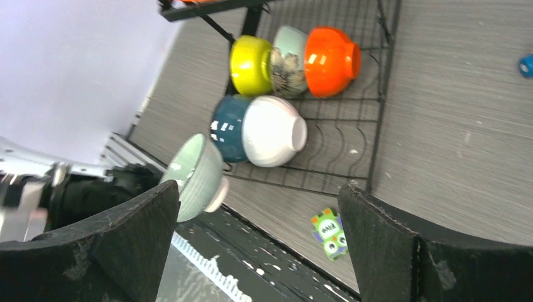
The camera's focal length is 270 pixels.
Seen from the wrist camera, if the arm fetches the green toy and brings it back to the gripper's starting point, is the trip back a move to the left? yes
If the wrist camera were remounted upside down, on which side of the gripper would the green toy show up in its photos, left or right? left
